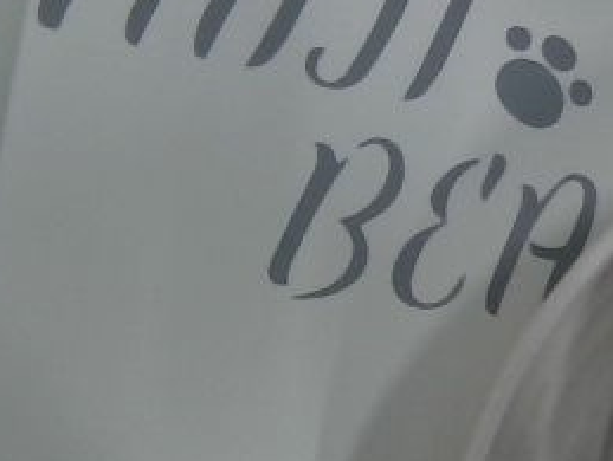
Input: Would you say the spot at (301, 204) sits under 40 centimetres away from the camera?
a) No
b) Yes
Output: b
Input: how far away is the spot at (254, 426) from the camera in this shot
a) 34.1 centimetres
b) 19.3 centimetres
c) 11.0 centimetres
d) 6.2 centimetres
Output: b
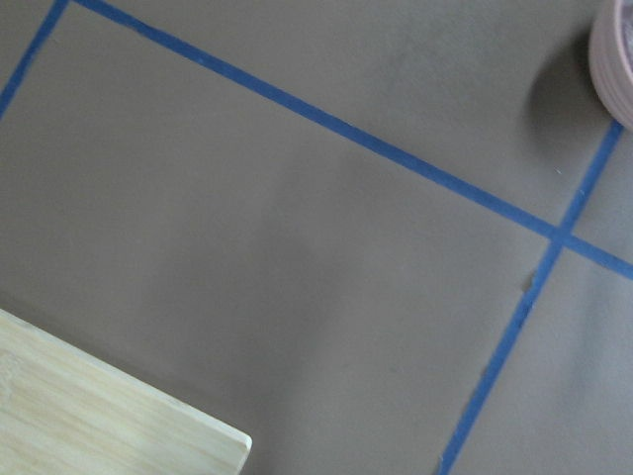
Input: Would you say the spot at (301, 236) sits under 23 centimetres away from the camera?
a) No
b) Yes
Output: a
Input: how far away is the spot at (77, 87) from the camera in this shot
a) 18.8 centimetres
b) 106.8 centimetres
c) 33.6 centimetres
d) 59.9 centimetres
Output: c
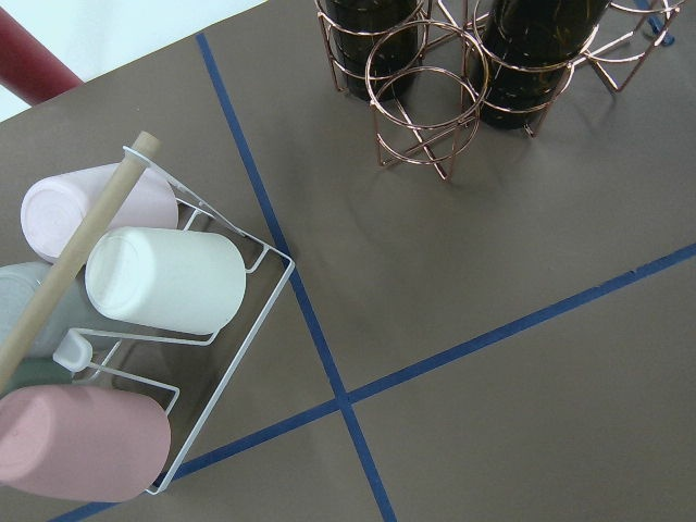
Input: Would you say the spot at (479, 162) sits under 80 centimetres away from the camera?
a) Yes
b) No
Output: a
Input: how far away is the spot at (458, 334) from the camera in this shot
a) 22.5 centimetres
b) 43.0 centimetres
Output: b
